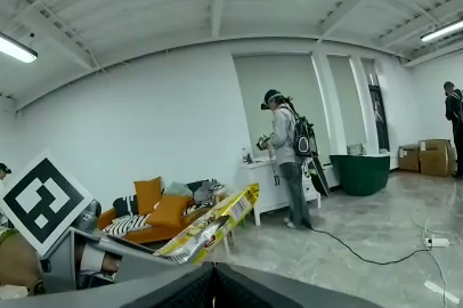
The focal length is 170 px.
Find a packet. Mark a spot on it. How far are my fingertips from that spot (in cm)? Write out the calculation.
Where the fingertips would meet: at (203, 260), depth ≈ 10.7 cm
Packet: at (211, 219), depth ≈ 22.1 cm
Ahead = object depth - fingertip depth = 22.1 - 10.7 = 11.4 cm
Right of the fingertips ≈ 0.3 cm
Down from the fingertips ≈ 0.0 cm
Straight-line distance = √(ahead² + right² + down²) = √(11.4² + 0.3² + 0.0²) = 11.4 cm
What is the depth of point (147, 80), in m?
2.256
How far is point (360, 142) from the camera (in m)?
2.749
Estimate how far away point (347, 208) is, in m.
1.902
